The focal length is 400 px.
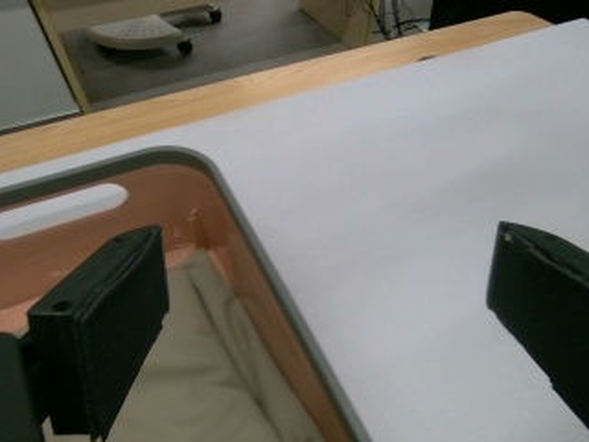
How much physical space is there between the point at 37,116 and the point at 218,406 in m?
1.416

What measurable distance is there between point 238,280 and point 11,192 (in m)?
0.139

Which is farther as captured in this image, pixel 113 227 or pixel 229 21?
pixel 229 21

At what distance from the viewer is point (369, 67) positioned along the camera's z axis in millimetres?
530

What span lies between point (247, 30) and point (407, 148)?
1746 mm

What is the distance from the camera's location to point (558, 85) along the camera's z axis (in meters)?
0.469

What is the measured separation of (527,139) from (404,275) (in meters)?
0.224

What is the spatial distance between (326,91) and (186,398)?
355 mm

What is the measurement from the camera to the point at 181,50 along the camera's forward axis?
172.1 centimetres

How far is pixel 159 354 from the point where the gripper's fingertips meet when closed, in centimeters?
15.3

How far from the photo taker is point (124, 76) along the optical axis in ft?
5.262

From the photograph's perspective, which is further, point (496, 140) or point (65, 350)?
point (496, 140)

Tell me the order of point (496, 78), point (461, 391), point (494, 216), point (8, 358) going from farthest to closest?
point (496, 78) > point (494, 216) > point (461, 391) > point (8, 358)

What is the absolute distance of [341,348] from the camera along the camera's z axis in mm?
257

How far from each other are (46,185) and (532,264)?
24.0cm

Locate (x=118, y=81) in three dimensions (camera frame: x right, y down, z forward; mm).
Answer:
(-704, -556, 1576)

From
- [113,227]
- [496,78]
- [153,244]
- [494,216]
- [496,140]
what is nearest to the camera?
[153,244]

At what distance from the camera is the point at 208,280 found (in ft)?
0.858

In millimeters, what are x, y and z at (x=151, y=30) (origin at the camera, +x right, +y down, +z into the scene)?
(-596, -796, 1647)

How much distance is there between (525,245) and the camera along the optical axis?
0.084 meters

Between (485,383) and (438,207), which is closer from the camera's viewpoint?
(485,383)

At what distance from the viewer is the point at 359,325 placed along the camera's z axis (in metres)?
0.268

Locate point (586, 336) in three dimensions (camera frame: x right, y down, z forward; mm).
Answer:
(51, 20, 70)

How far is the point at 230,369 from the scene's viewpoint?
0.221 m

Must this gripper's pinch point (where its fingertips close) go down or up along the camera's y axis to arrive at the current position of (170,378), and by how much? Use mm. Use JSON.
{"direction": "down", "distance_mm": 77}

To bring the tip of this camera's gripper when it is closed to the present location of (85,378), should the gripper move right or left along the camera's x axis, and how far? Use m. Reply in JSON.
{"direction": "left", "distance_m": 0.040}

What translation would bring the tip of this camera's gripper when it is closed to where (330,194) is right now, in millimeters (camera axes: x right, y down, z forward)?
(24, -31, 234)
